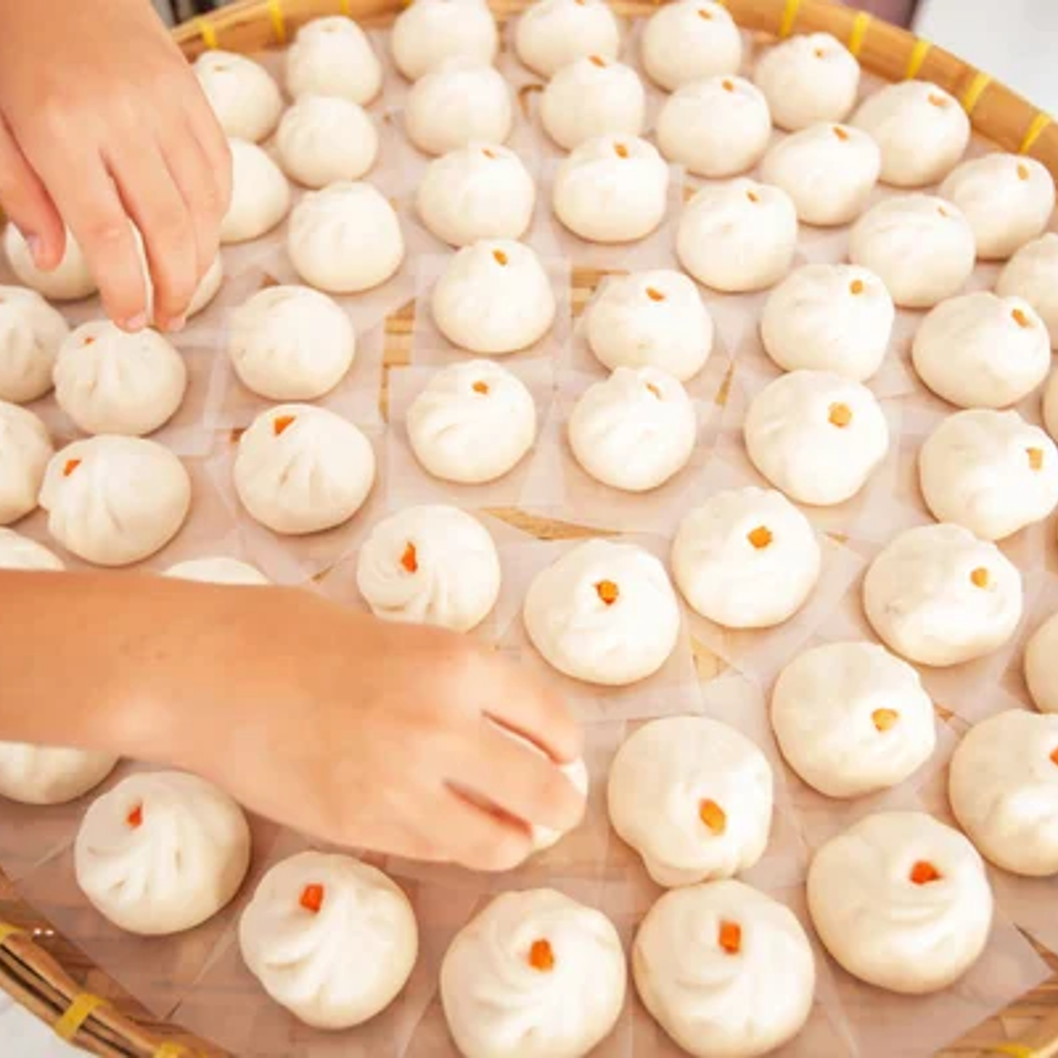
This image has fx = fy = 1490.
the baozi bun at (329, 937) span across ... 5.5 cm.
